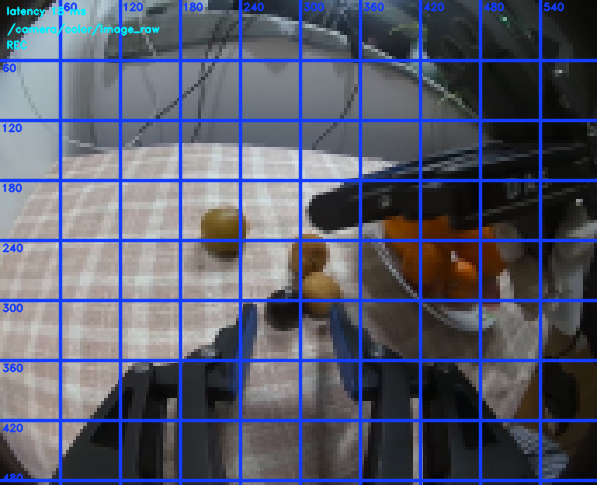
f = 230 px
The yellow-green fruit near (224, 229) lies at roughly 144 mm from the camera.
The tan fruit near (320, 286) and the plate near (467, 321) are 123 mm apart.
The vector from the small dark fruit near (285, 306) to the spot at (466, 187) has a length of 105 mm.
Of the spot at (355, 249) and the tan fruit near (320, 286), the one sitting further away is the spot at (355, 249).
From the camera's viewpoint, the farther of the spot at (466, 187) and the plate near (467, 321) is the plate near (467, 321).
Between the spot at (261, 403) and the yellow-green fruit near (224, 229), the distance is 107 mm.
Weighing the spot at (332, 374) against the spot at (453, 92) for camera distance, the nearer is the spot at (332, 374).
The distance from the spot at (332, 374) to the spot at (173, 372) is 90 mm.
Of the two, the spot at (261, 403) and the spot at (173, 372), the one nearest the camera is the spot at (173, 372).
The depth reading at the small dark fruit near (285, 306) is 126 mm.
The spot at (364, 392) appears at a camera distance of 66 mm.
